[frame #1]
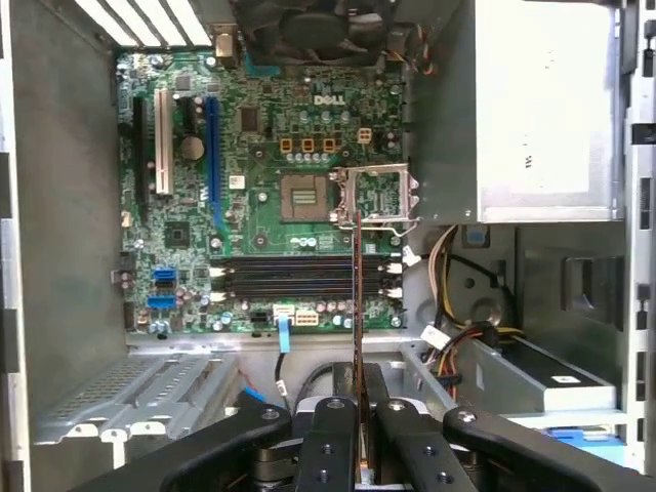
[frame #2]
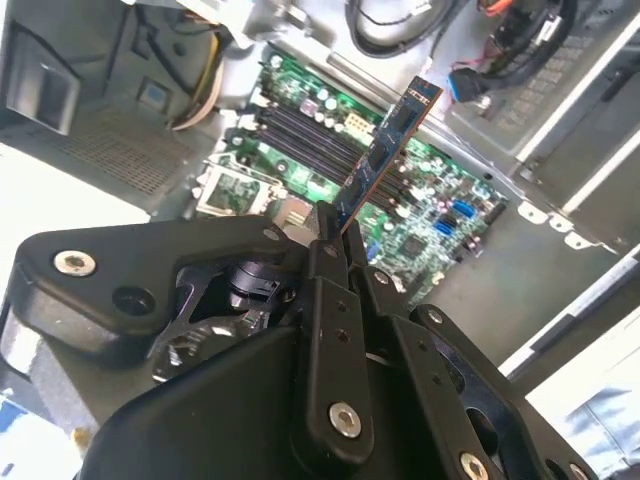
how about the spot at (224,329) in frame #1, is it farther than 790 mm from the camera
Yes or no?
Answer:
No.
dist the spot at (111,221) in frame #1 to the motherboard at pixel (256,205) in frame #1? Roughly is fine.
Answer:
About 121 mm.
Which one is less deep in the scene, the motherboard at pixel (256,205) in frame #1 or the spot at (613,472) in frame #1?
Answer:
The spot at (613,472) in frame #1.
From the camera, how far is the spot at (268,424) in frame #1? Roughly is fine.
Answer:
About 104 mm.
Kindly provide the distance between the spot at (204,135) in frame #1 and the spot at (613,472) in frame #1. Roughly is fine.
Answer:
About 344 mm.
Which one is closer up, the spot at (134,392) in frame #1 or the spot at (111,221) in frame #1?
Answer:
The spot at (134,392) in frame #1.
